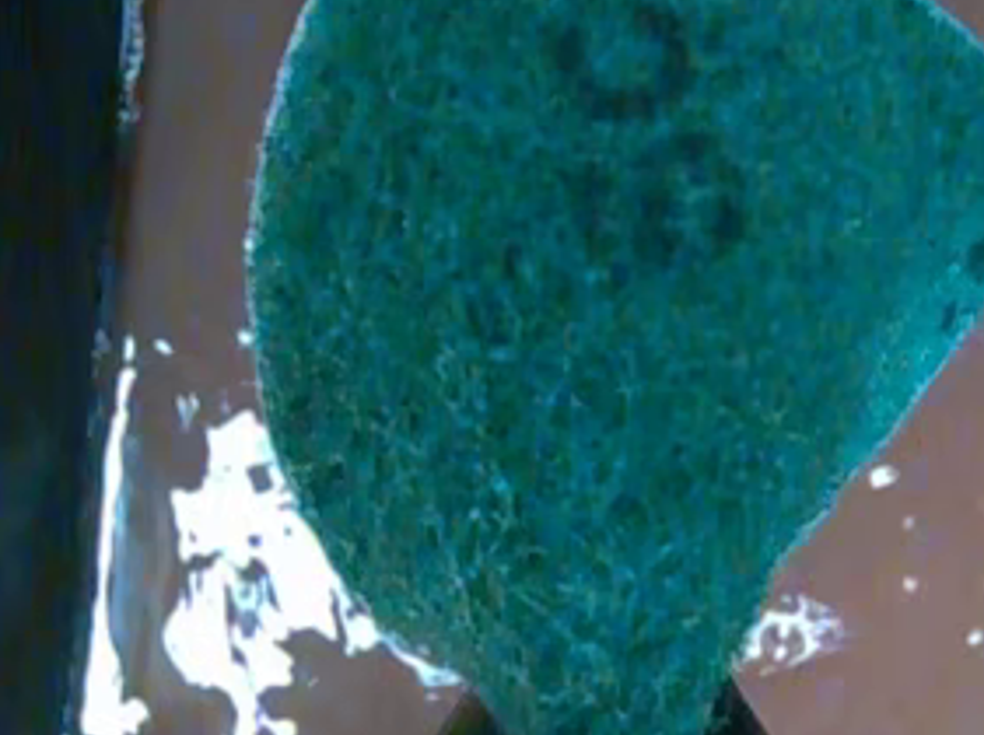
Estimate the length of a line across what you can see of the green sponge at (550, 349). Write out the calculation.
Actual size ~ 4.9 cm
Endpoints: (260, 169), (816, 514)
Apparent size = sqrt((816 - 260)**2 + (514 - 169)**2) = 654 px
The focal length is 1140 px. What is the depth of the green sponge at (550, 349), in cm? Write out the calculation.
Depth = focal length * actual size / apparent size = 1140 * 4.9 / 654 = 8.5 cm
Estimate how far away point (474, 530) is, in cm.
8.1
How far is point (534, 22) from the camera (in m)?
0.08
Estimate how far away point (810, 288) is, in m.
0.08
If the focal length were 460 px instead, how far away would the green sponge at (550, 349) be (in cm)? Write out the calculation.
Depth = focal length * actual size / apparent size = 460 * 4.9 / 654 = 3.4 cm
